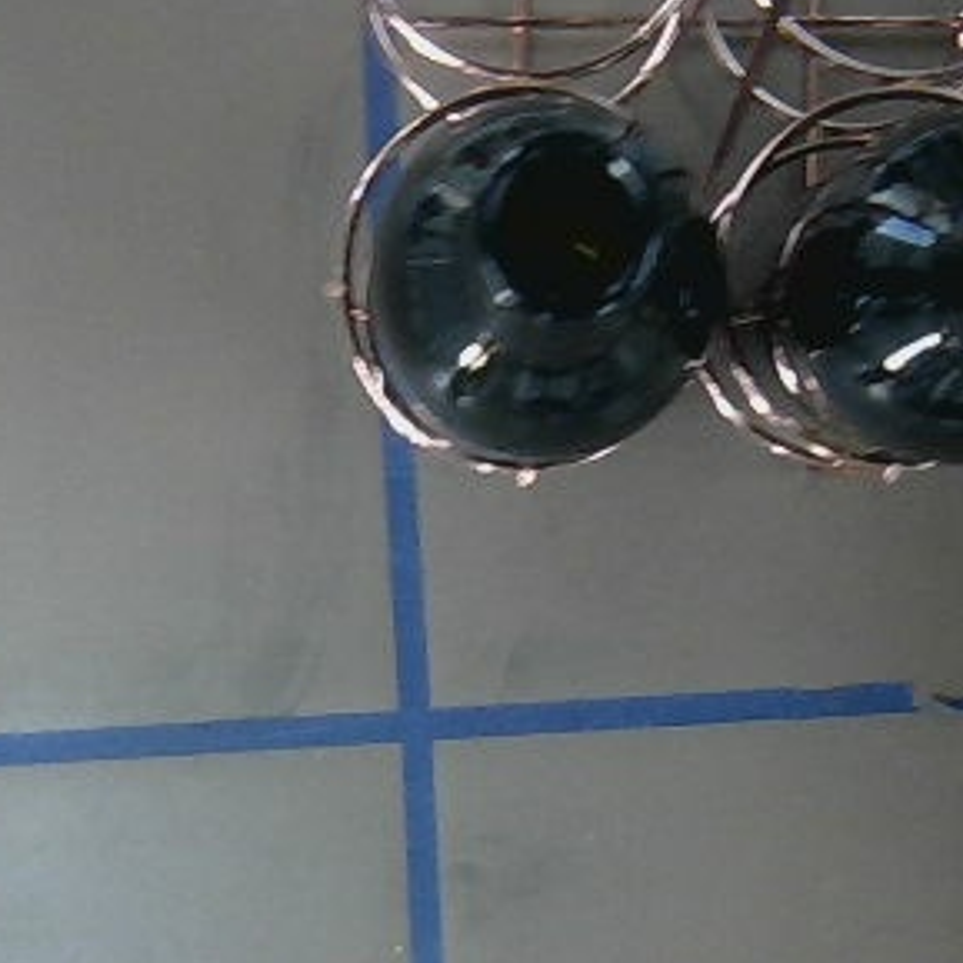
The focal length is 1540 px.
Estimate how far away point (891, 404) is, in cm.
30.7
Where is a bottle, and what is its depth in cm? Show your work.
Pixel: (544, 251)
Edges: (513, 95), (571, 460)
Span in the image = sqrt((571 - 513)^2 + (460 - 95)^2) = 370 px
True span ≈ 7.2 cm
Depth = focal length * true span / span in the image = 1540 * 7.2 / 370 = 30.0 cm
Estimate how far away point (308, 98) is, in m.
0.46
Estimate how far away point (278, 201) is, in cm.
45.9
